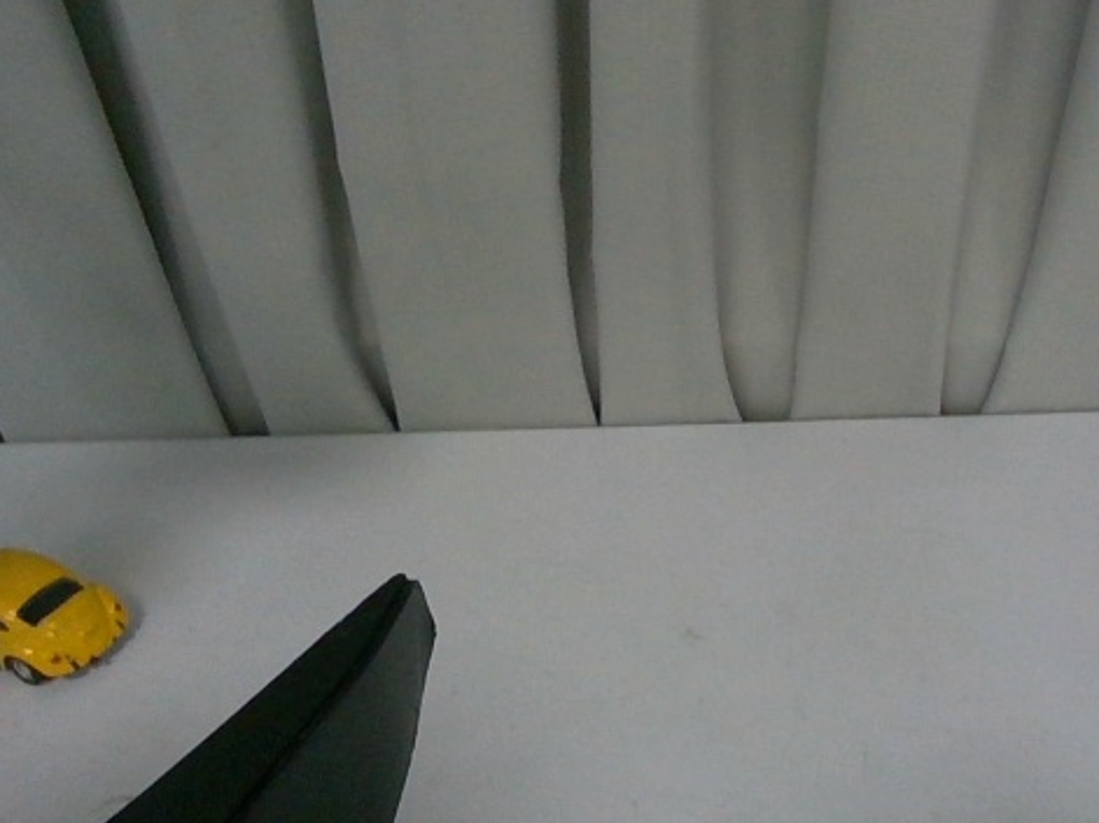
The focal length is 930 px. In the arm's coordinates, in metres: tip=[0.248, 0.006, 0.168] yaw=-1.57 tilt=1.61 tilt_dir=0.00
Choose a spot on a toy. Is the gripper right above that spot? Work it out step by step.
Toy: pixel (19, 612)
Where the gripper would land: below the image
Error right in the image ≈ -0.311 m
Error up in the image ≈ 0.238 m
Image right, in the arm's axes = (cos(yaw), sin(yaw)) = (cos(-1.57), sin(-1.57)) = (0.001, -1.000)
Image up, in the arm's axes = (-sin(yaw), cos(yaw)) = (1.000, 0.001)
Move = error right × image right + error up × image up = -0.311 × (0.001, -1.000) + 0.238 × (1.000, 0.001) = (0.238, 0.311) m
New position = tip + move = (0.248, 0.006) + (0.238, 0.311) = (0.486, 0.317) m
Distance to move = √(0.238² + 0.311²) = 0.392 m
Lined up (within 0.02 m)? 0.392 ≥ 0.02, so no
